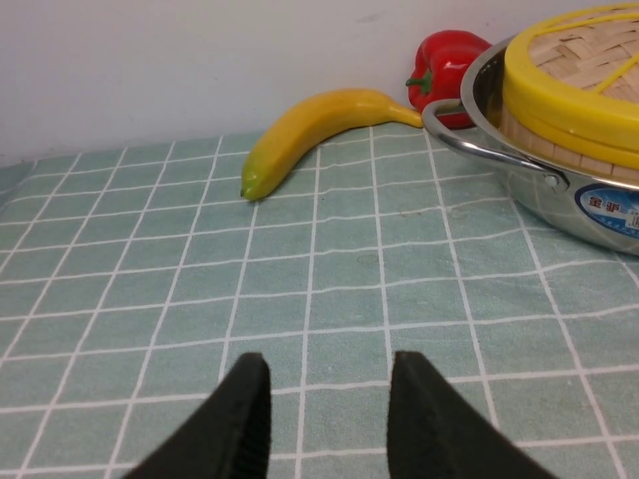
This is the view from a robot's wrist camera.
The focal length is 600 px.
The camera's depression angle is 36 deg.
